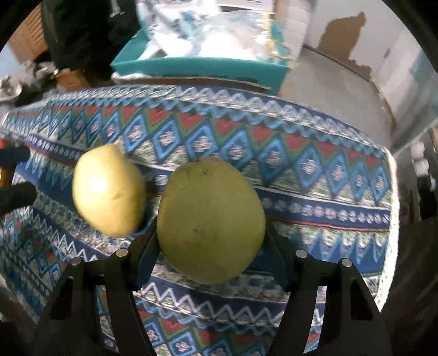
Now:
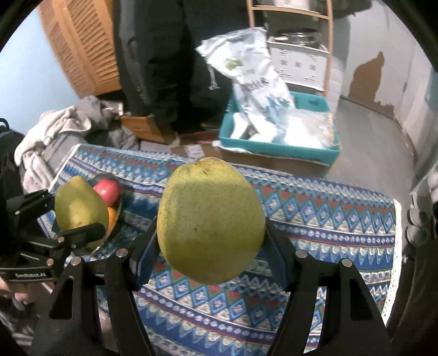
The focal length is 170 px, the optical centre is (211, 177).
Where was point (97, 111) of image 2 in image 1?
[30, 75]
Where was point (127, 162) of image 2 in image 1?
[28, 116]
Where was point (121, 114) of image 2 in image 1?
[56, 72]
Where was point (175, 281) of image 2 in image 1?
[36, 253]
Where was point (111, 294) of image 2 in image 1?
on the gripper
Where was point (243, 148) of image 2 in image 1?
[141, 71]
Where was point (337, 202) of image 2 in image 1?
[271, 131]
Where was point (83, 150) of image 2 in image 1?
[9, 117]
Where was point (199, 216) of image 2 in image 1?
moved
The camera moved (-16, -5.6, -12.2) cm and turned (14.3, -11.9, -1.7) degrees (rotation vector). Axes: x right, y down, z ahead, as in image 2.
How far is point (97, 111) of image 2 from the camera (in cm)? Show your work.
Match in image 1: (30, 75)
Lens distortion: too large to triangulate
Estimated depth ≈ 73.8 cm
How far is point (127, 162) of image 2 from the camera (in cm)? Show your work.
Match in image 1: (28, 116)
Lens distortion: too large to triangulate
Estimated depth ≈ 44.9 cm
